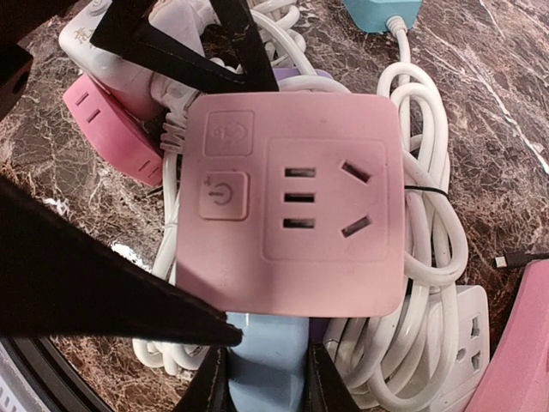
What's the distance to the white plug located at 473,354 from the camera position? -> 10.8 centimeters from the camera.
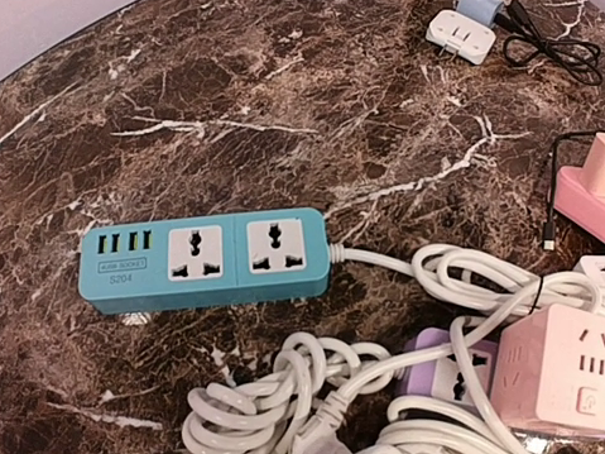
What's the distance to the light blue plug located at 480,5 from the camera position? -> 39.9 centimeters from the camera.
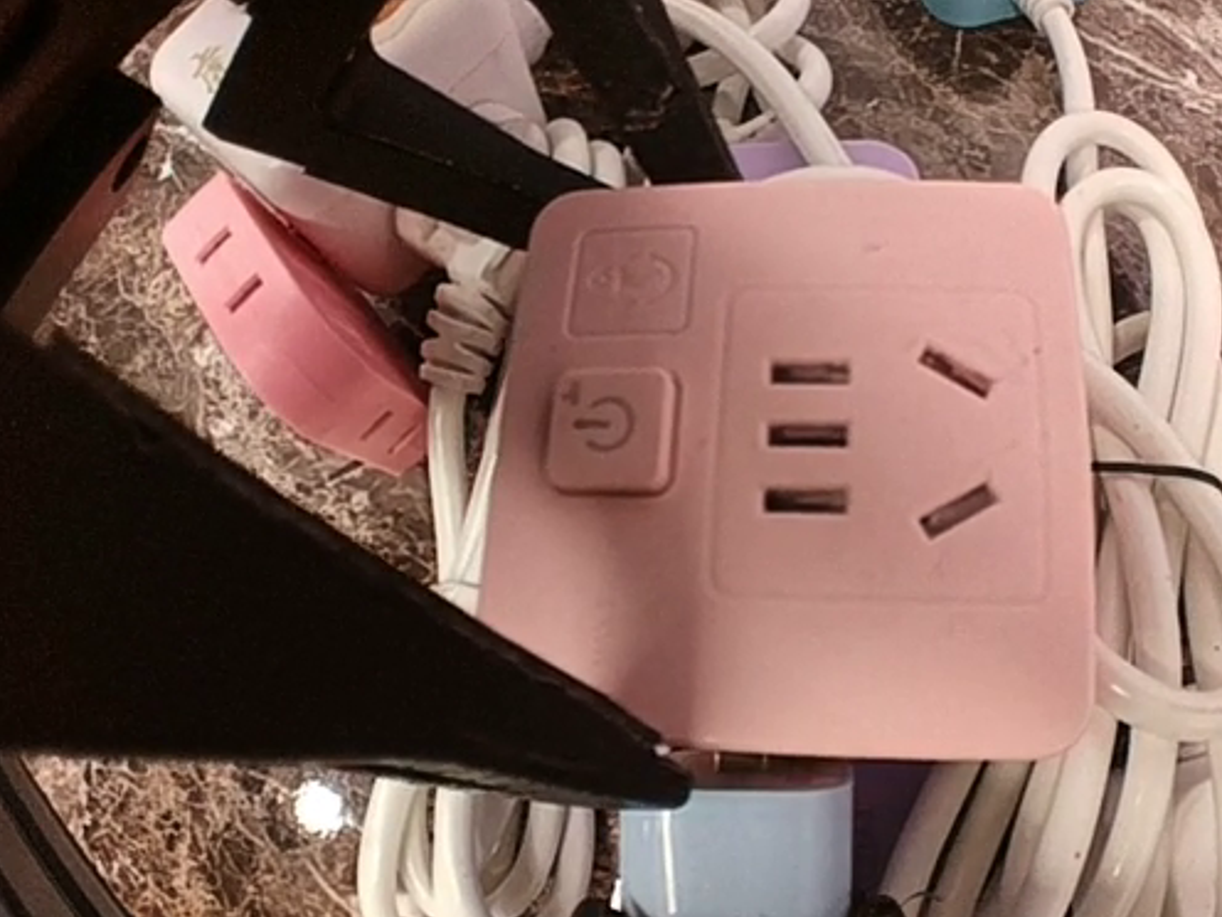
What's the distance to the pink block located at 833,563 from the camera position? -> 7.5 centimeters from the camera.
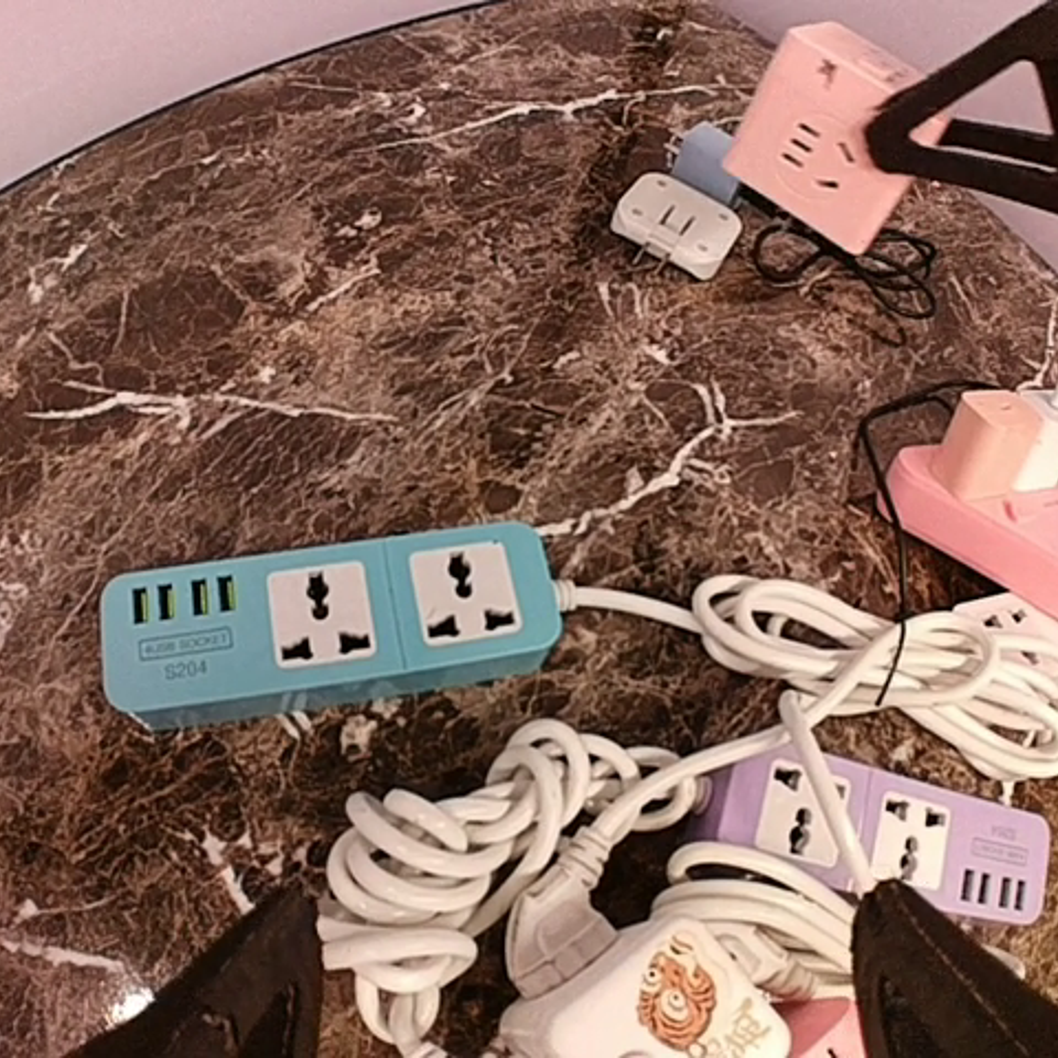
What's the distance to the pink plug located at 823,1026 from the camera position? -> 18.4 centimeters from the camera.
